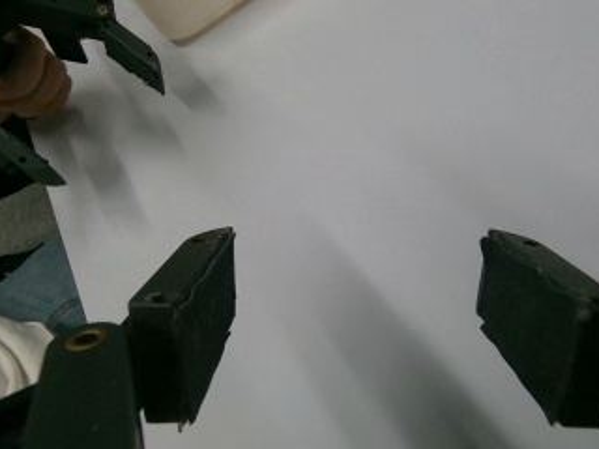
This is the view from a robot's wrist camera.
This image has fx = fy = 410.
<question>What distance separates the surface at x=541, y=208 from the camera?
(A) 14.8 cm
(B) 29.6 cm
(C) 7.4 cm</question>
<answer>A</answer>
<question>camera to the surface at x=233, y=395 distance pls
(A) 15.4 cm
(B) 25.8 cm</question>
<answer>A</answer>
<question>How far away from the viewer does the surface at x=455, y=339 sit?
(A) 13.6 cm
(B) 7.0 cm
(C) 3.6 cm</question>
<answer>A</answer>
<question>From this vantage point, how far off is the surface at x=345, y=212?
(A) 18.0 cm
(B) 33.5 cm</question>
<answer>A</answer>
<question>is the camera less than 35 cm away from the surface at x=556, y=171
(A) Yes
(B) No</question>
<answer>A</answer>
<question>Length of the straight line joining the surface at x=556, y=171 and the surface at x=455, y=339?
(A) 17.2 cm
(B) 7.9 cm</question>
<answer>B</answer>
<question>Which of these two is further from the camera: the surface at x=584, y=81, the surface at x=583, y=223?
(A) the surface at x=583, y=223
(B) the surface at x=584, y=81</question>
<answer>B</answer>
